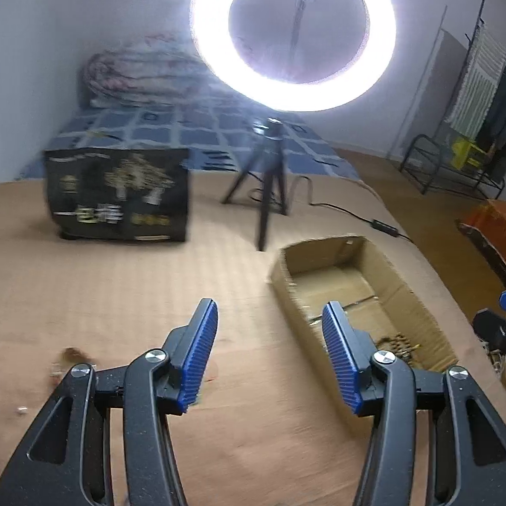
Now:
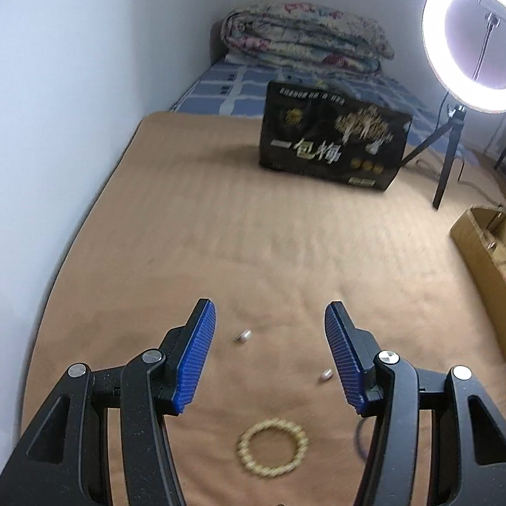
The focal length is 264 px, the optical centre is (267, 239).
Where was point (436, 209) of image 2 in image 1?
[259, 250]
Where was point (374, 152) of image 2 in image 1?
[156, 202]
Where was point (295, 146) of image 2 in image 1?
[76, 212]
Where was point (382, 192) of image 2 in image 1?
[179, 244]
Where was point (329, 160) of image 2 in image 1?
[110, 221]
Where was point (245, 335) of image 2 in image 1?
[21, 409]
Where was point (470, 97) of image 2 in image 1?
[279, 103]
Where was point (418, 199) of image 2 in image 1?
[233, 242]
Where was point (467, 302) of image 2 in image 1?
[281, 372]
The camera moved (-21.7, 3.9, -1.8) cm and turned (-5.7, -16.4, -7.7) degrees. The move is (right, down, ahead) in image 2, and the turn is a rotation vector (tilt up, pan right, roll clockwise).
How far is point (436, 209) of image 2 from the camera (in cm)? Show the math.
Same point in image 1: (259, 250)
Lens distortion: too large to triangulate
Depth: about 42.7 cm
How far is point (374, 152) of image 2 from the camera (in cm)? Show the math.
Same point in image 1: (156, 202)
Lens distortion: too large to triangulate
Depth: about 38.1 cm
